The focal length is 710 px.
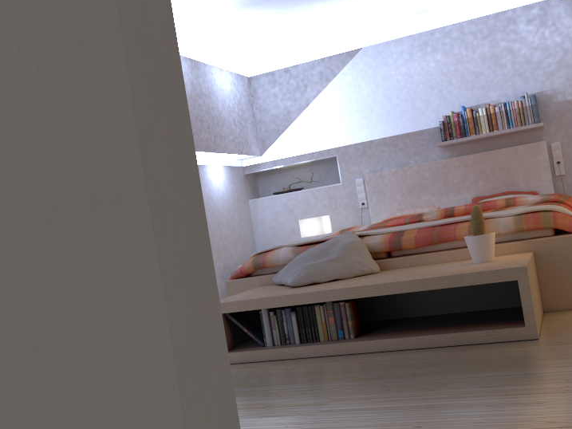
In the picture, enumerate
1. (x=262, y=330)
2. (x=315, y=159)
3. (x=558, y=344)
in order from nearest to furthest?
1. (x=558, y=344)
2. (x=262, y=330)
3. (x=315, y=159)

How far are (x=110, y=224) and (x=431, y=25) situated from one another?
5845 mm

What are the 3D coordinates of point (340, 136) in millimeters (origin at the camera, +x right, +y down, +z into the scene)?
(532, -765, 7000)

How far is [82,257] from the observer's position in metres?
1.35

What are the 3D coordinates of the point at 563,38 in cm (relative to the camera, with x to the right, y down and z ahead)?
(240, -152, 623)

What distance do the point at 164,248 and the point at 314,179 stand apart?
6.15 metres

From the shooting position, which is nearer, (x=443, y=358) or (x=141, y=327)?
(x=141, y=327)

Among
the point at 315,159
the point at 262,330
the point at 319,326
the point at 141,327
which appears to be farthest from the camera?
the point at 315,159

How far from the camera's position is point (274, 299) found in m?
3.34

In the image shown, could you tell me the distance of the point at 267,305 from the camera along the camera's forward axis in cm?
335

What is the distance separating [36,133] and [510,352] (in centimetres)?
207

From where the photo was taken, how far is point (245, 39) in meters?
6.54

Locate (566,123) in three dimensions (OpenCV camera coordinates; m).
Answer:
(2.43, -0.79, 6.25)

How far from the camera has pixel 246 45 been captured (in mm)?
6738

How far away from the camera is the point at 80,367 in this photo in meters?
1.37

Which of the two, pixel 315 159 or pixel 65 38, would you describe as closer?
pixel 65 38

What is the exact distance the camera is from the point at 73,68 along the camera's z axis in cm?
134

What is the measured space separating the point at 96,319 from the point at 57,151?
1.10 ft

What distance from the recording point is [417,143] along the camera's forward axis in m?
6.73

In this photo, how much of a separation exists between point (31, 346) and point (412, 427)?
1.12m

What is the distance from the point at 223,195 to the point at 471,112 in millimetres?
2414

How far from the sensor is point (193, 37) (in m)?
6.17

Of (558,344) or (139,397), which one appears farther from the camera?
(558,344)
